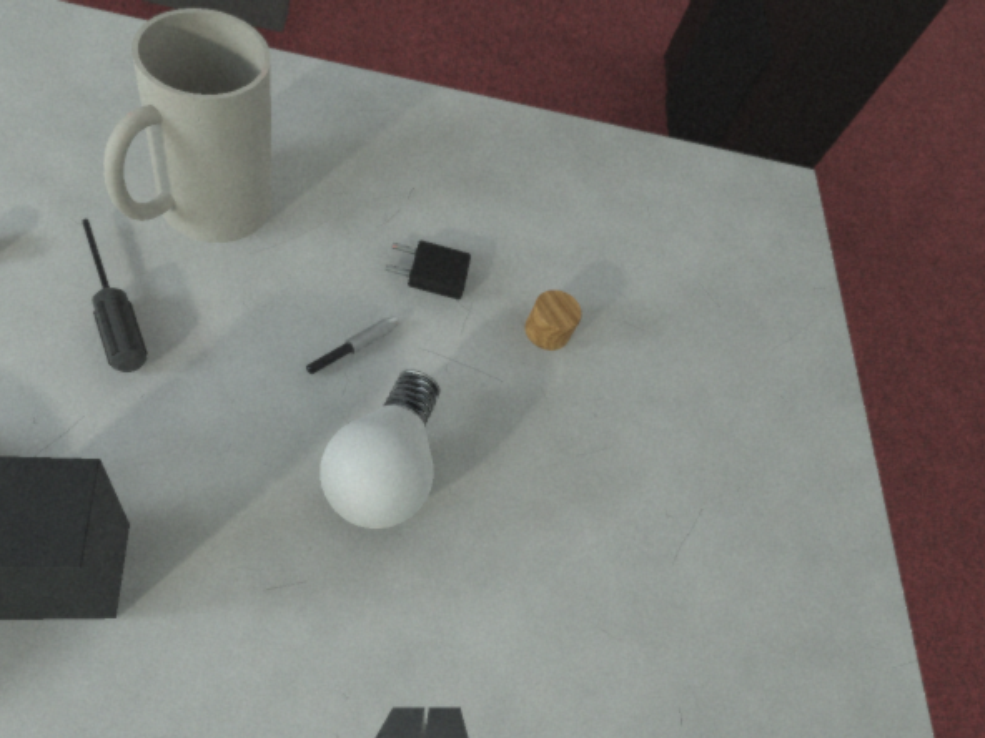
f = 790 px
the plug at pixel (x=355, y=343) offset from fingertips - Left: 3 inches; up: 1 inch; forward: 14 inches
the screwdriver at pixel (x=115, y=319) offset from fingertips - Left: 8 inches; up: 2 inches; forward: 12 inches
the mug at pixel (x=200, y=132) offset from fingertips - Left: 6 inches; up: 6 inches; forward: 12 inches
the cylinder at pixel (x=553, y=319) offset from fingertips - Right: 2 inches; up: 2 inches; forward: 15 inches
